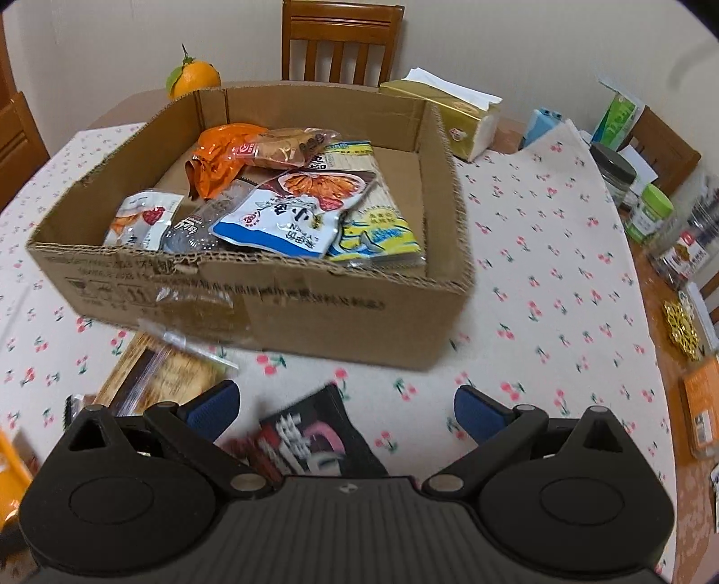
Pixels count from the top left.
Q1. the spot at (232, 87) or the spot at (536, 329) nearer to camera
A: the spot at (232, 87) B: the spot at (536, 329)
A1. B

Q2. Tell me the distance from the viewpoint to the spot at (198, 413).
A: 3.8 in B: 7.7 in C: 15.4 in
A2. A

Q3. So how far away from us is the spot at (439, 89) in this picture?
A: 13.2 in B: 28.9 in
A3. A

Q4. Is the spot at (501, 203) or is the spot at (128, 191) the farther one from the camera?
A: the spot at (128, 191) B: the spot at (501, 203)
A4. B

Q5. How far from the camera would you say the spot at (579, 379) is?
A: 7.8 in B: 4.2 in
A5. A

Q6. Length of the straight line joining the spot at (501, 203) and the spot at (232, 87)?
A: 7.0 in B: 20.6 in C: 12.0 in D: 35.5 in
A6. C

